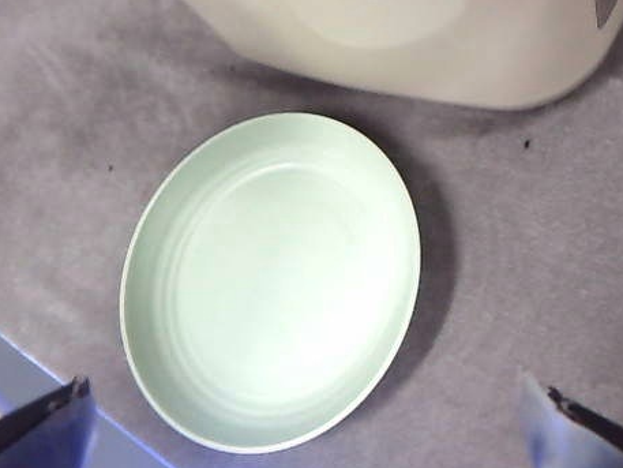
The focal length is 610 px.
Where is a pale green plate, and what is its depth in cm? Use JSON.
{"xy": [271, 270], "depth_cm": 37.4}
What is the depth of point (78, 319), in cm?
44.4
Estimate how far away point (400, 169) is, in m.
0.353
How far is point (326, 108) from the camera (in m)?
0.389
